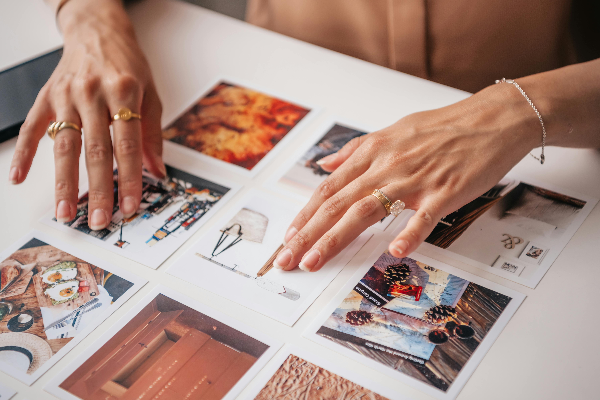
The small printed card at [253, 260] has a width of 0.08 meters.
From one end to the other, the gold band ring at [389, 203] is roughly 0.02 meters.
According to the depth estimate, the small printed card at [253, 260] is 0.35 meters from the camera.
